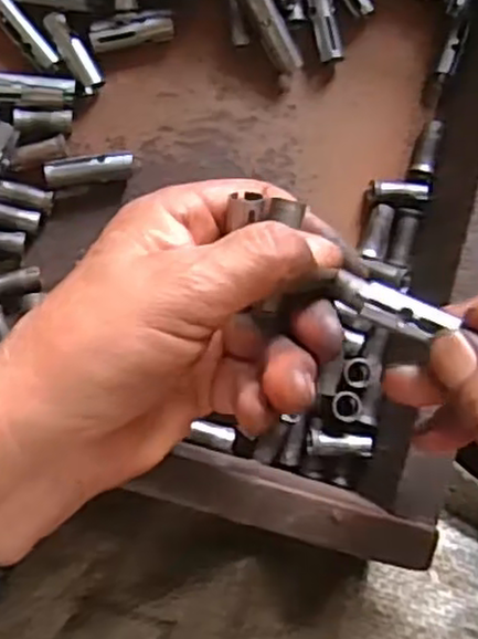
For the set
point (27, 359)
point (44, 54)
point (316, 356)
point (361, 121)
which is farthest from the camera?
point (361, 121)

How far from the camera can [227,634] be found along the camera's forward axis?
34.3cm

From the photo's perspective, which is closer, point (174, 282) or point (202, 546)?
point (174, 282)

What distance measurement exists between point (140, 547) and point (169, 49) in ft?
0.709

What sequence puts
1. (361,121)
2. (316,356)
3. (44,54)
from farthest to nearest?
1. (361,121)
2. (44,54)
3. (316,356)

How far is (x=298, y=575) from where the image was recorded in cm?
34.5

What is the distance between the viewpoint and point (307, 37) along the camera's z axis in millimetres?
344

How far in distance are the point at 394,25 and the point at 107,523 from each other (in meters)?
0.256

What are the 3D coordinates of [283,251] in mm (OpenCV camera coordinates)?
(13, -20, 229)

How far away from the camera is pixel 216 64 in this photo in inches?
13.53

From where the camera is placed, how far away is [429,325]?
242 mm

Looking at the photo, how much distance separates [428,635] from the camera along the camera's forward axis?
33.4cm

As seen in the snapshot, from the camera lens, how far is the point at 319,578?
1.131 feet

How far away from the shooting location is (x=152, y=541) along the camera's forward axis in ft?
1.129

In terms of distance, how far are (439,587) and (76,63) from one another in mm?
266

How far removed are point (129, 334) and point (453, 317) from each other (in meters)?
0.099

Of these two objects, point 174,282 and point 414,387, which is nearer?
point 174,282

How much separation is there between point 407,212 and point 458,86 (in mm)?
63

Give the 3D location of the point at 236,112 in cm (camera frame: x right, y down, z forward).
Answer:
(-0.1, -9.3, 34.3)

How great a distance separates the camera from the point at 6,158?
0.314 meters

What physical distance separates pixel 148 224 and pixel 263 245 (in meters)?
0.040

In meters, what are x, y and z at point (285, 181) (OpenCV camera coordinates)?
(0.021, -0.062, 0.348)
